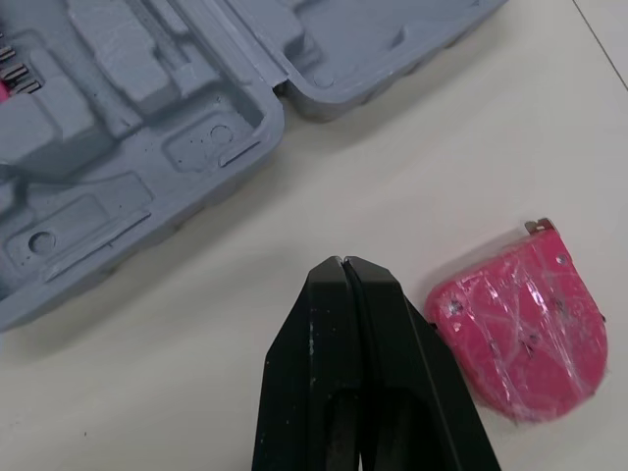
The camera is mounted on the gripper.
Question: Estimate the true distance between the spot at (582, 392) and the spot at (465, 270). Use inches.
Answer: 2.2 in.

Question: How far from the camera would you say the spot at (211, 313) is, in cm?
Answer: 13.0 cm.

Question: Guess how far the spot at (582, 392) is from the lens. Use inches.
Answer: 5.1 in.

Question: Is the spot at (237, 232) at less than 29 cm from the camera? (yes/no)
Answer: Yes.

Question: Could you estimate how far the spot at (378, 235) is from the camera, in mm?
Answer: 148 mm.

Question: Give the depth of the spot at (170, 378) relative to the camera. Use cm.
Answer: 12.5 cm.

